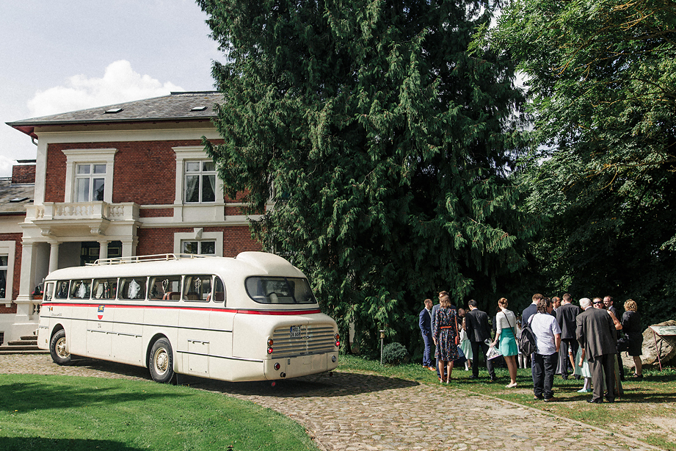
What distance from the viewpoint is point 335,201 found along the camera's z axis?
1399cm

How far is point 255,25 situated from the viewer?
51.0ft

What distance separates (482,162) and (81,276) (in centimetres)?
1191

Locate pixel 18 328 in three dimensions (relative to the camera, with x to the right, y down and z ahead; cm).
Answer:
(-1295, 418, 2046)

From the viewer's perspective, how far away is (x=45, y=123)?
847 inches

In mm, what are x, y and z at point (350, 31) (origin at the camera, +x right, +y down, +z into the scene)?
(354, -5491, 14245)

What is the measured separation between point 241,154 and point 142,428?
32.6 feet

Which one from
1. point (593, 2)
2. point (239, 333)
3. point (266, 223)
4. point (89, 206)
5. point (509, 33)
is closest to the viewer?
point (239, 333)

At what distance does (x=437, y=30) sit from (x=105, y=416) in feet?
44.0

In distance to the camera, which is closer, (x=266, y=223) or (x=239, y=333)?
(x=239, y=333)

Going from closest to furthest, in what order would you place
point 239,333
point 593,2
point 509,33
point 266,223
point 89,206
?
point 239,333 → point 593,2 → point 509,33 → point 266,223 → point 89,206

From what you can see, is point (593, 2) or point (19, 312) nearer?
point (593, 2)

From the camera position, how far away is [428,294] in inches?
573

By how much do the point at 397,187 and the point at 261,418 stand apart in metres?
8.67

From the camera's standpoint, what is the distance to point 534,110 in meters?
14.6

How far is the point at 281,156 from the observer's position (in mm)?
15449

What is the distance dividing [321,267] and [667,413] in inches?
359

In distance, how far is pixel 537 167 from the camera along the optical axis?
14.6m

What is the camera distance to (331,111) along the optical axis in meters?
14.3

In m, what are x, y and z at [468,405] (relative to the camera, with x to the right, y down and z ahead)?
(2.32, 3.19, 8.92)

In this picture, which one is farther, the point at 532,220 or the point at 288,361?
the point at 532,220

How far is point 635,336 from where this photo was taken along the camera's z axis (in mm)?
11049

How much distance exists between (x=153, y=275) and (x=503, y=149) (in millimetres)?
9915
